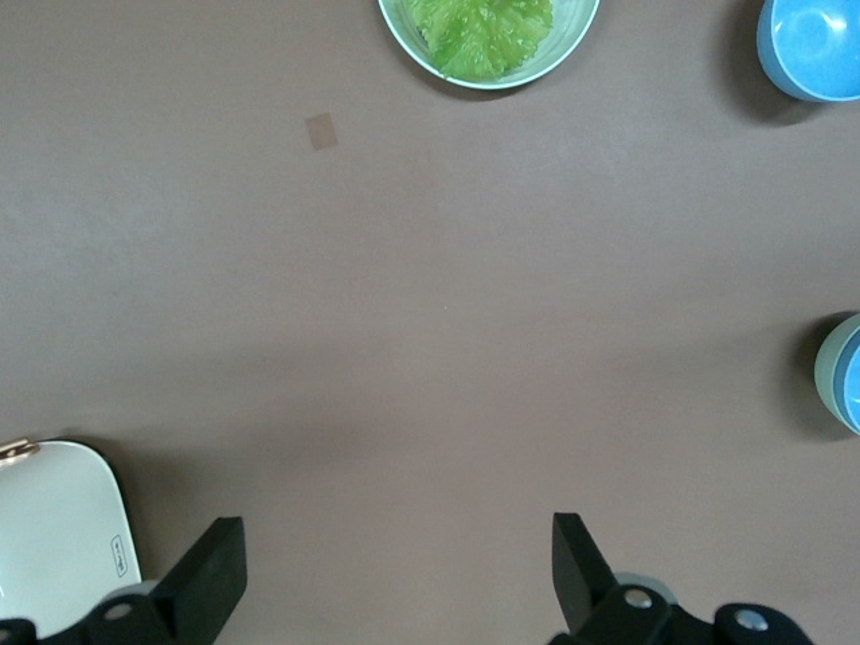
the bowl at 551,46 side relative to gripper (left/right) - Right.
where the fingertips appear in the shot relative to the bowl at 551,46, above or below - Below.
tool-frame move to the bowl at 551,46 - Right 11.1 cm; up 28.1 cm; forward 31.0 cm.
